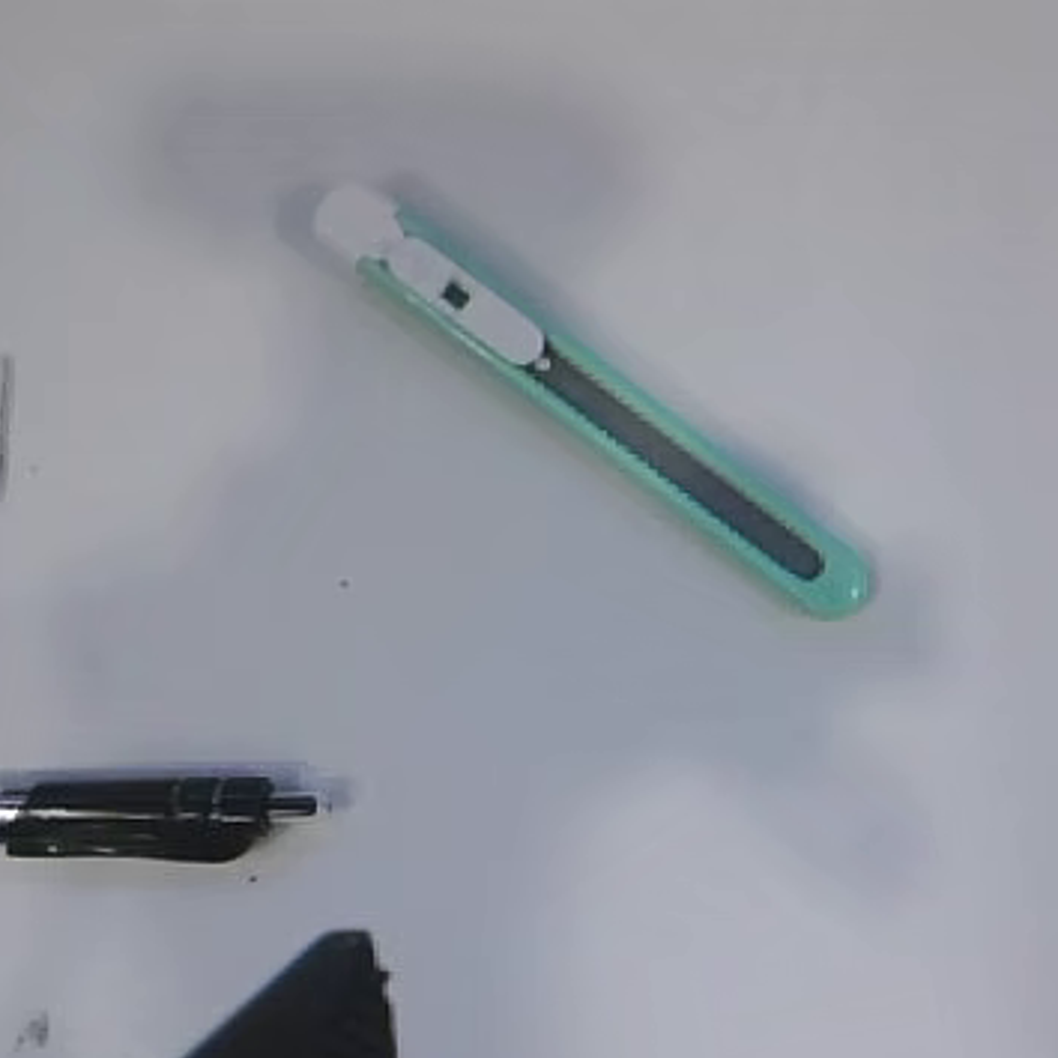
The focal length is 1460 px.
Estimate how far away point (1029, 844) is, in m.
0.290
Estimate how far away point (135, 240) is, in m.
0.292
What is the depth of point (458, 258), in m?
0.287
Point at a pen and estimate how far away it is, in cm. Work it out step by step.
Location: (171, 820)
Edge pixels: (53, 778), (53, 856)
Apparent size = 856 - 778 = 78 px
Physical size ≈ 1.4 cm
Distance from the camera = focal length * physical size / apparent size = 1460 * 1.4 / 78 = 26.2 cm
